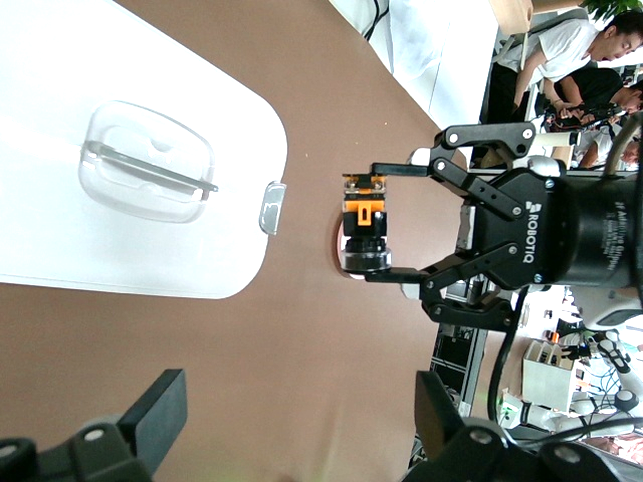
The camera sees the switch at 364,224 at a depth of 24 cm.
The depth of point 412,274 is 25 cm.
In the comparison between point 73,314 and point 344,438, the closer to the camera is point 73,314.
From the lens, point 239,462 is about 70 cm away.
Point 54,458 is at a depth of 10 cm.
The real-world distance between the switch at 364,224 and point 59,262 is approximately 25 cm.
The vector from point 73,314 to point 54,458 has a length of 42 cm.
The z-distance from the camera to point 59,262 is 31 cm.
